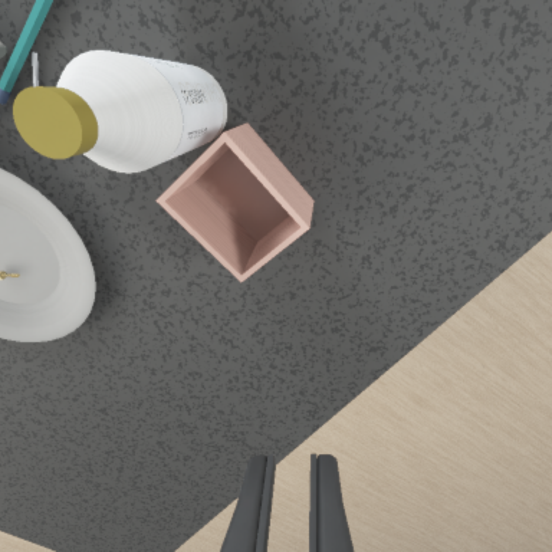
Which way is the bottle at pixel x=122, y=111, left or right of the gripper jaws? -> Left!
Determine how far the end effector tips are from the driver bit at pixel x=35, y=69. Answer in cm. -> About 39.4 centimeters straight-line.
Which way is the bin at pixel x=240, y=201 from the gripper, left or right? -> Left for the bin at pixel x=240, y=201.
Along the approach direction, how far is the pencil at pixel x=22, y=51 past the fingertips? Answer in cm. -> Something like 29.2 centimeters.
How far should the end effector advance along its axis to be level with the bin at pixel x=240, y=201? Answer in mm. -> Approx. 288 millimeters.
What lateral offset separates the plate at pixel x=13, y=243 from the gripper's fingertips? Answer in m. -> About 0.324 meters left, I think.
